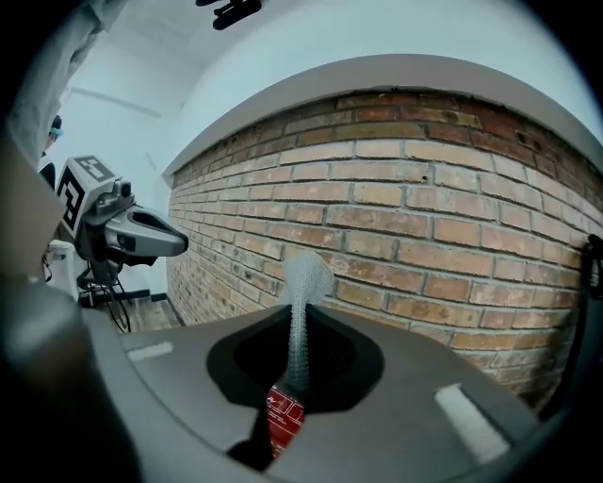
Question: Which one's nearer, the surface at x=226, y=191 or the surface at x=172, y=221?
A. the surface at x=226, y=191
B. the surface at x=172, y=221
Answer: A. the surface at x=226, y=191

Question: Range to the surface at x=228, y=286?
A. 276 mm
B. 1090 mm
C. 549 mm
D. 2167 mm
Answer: C. 549 mm

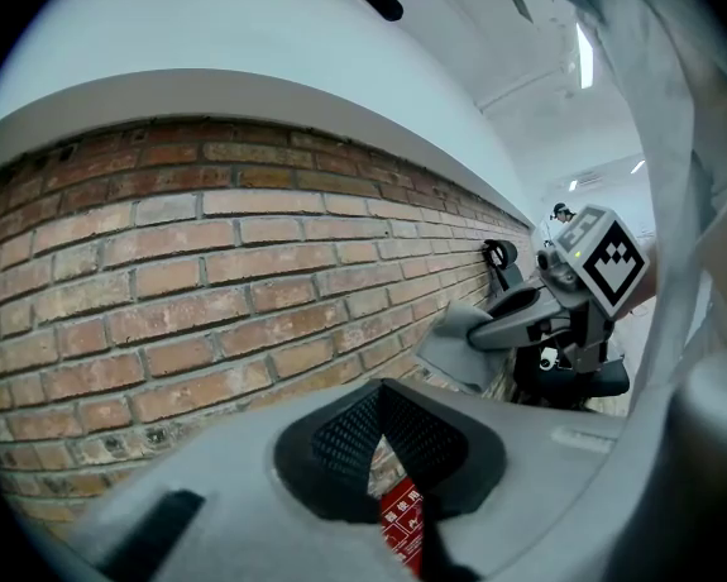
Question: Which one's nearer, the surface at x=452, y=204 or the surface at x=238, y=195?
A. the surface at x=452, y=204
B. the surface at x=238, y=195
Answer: B. the surface at x=238, y=195

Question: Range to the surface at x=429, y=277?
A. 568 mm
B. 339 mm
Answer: A. 568 mm

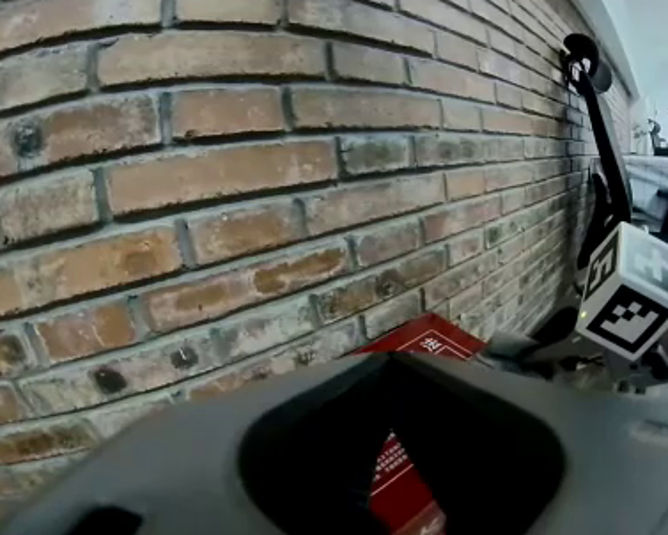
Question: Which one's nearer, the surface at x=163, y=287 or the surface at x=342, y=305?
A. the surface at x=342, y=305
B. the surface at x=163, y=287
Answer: B. the surface at x=163, y=287

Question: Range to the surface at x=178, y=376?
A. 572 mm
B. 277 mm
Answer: B. 277 mm

